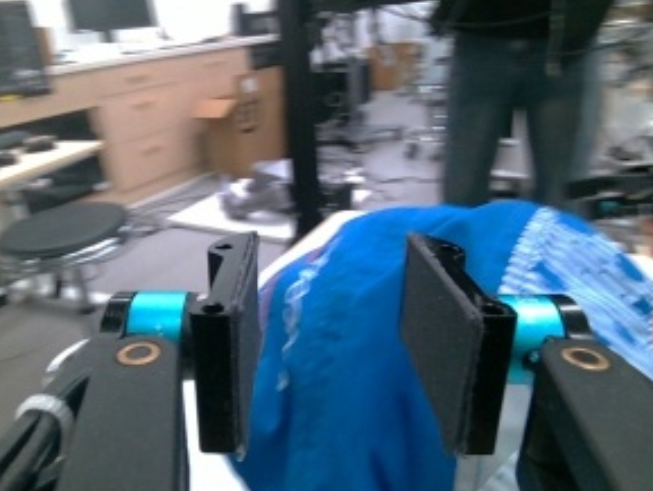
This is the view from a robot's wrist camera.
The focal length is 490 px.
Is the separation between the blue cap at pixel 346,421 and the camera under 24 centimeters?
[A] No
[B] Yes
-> B
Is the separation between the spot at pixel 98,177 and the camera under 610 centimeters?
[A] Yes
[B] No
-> A
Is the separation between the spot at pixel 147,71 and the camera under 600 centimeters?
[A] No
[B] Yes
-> B
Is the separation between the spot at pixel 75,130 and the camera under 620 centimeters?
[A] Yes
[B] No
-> A
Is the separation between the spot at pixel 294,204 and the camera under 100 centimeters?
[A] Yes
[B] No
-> B
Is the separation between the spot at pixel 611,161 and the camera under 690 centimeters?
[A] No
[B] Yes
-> B
